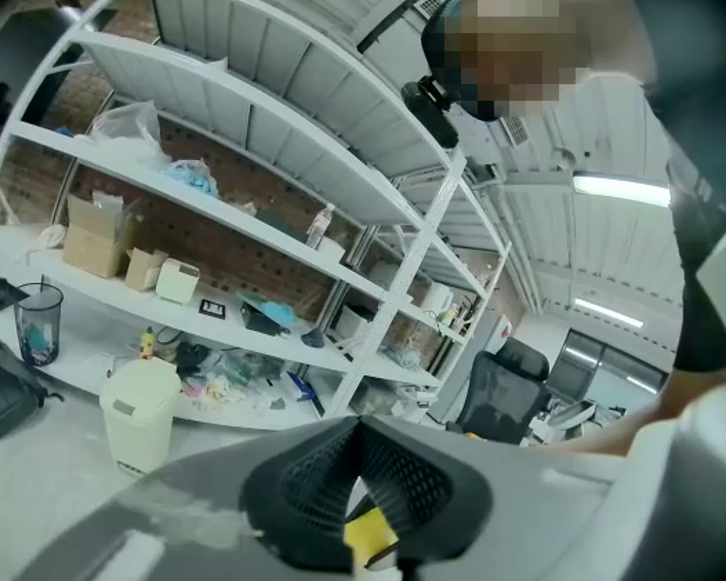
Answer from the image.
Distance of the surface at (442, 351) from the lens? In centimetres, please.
240.0 centimetres.
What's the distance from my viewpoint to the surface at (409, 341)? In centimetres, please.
Roughly 193.9 centimetres from the viewpoint.
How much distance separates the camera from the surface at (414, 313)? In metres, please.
Looks like 1.162 metres.
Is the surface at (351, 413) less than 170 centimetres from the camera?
yes
